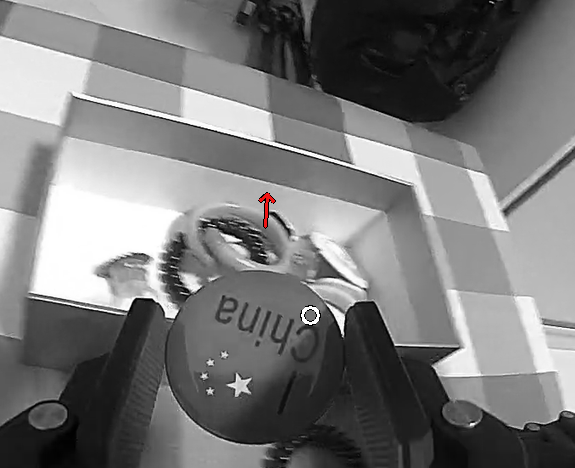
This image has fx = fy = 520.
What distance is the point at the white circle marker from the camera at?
Estimated at 4.7 in.
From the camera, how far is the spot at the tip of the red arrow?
Roughly 10.4 in.
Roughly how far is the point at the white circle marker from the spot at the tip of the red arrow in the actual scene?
5.9 in
